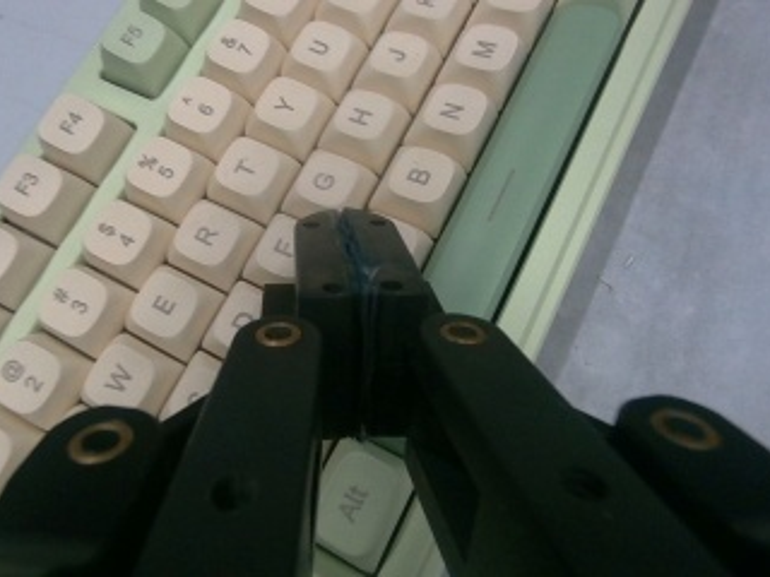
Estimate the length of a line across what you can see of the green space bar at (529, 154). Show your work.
Real span ~ 1.7 cm
Edge pixels: (492, 137), (562, 169)
Span in the image = sqrt((562 - 492)**2 + (169 - 137)**2) = 77 px
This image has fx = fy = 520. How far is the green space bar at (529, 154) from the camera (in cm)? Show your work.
Depth = focal length * real span / span in the image = 520 * 1.7 / 77 = 11.5 cm
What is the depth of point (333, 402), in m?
0.086
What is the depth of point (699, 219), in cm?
13.3
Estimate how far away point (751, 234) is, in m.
0.130
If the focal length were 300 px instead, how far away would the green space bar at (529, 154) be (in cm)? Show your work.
Depth = focal length * real span / span in the image = 300 * 1.7 / 77 = 6.6 cm
